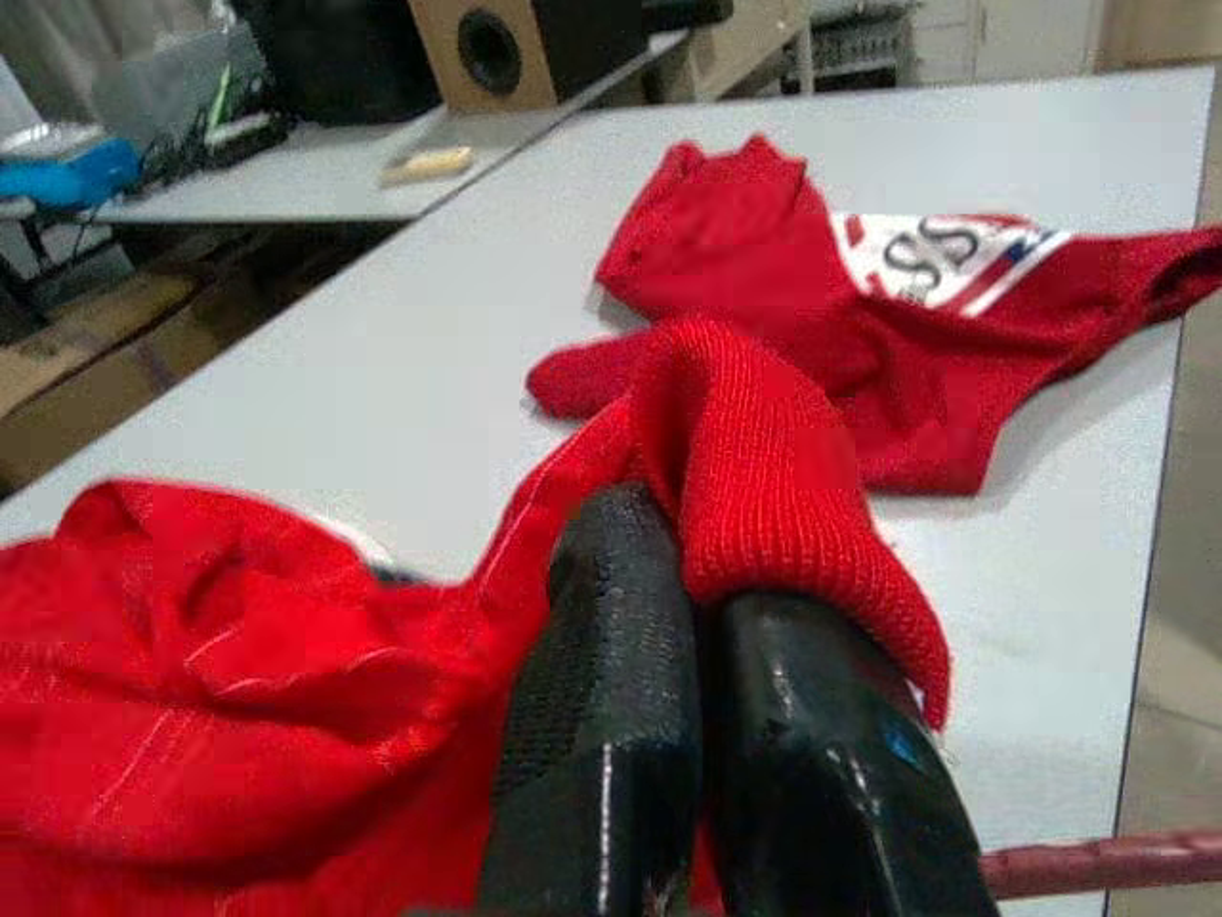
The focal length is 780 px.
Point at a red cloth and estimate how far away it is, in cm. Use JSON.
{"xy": [930, 323], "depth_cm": 40.9}
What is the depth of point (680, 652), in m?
0.061
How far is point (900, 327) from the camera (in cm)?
41.3
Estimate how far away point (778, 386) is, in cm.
8.2
